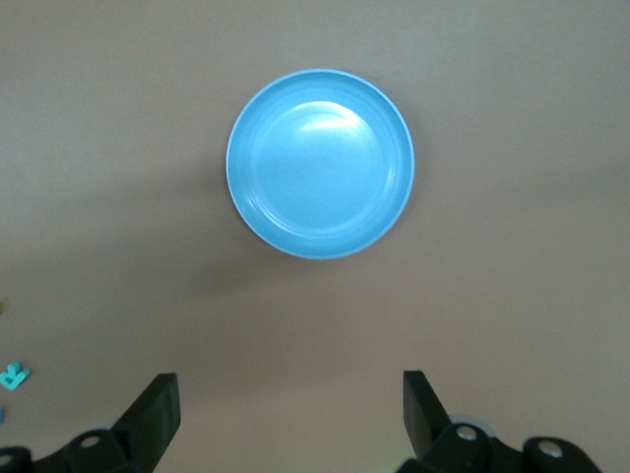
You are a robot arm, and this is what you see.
In camera coordinates, the spot at pixel (295,158) has a depth of 415mm.
The distance between the lens and the blue plate @ (320,163) is 416mm.
Of the spot at pixel (249,18) and the spot at pixel (514,264), the one farther from the camera is the spot at pixel (514,264).
